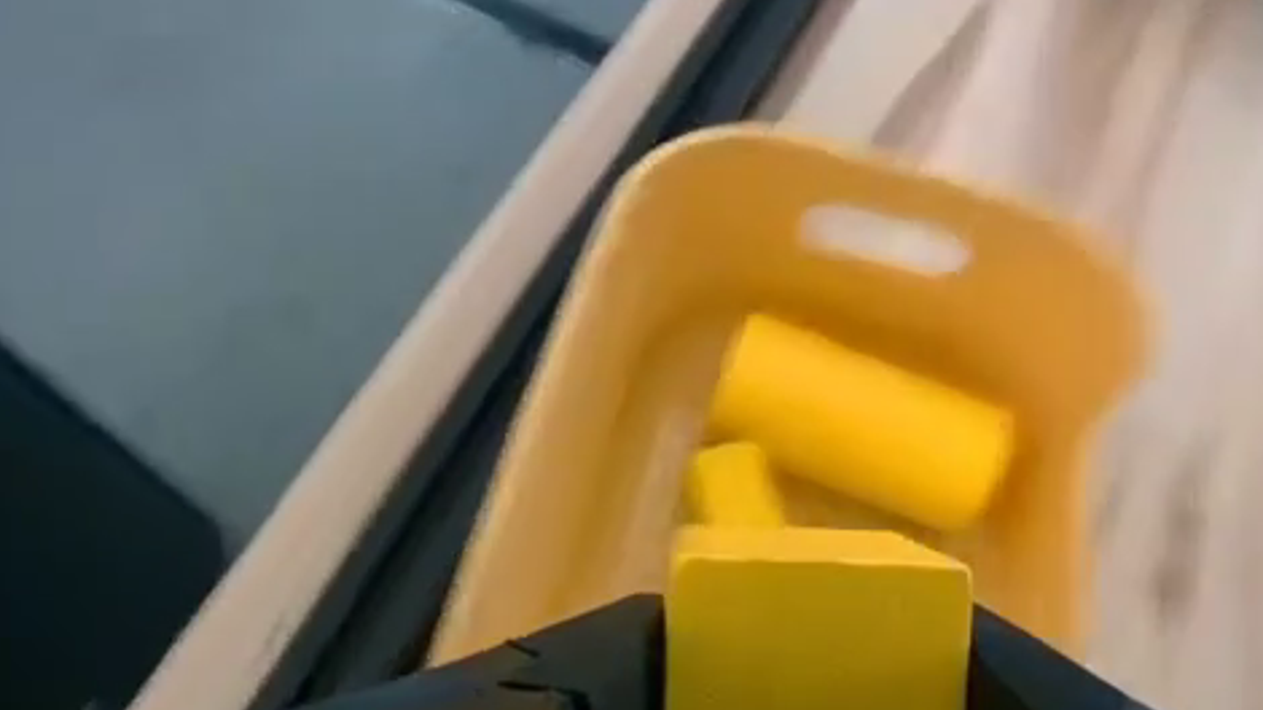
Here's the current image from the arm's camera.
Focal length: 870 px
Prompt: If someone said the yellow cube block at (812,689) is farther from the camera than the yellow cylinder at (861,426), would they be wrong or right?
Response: wrong

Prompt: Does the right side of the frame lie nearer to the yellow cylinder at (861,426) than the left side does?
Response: yes

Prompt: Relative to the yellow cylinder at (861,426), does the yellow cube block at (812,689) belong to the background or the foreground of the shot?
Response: the foreground

